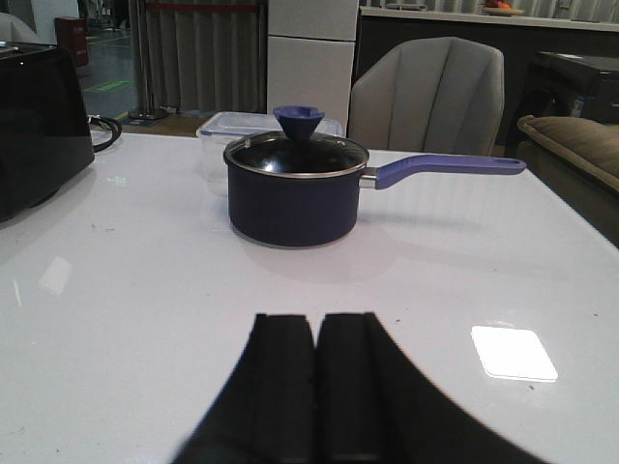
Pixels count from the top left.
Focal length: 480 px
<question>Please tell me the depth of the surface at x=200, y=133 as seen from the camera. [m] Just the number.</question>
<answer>0.679</answer>
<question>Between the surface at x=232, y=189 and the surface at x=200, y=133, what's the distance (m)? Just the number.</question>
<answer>0.170</answer>
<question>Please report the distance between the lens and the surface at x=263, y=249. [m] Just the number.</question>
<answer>0.530</answer>
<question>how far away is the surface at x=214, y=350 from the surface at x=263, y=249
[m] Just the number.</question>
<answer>0.170</answer>
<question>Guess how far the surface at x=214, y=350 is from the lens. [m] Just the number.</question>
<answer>0.378</answer>
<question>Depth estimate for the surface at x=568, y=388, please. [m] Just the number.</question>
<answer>0.364</answer>
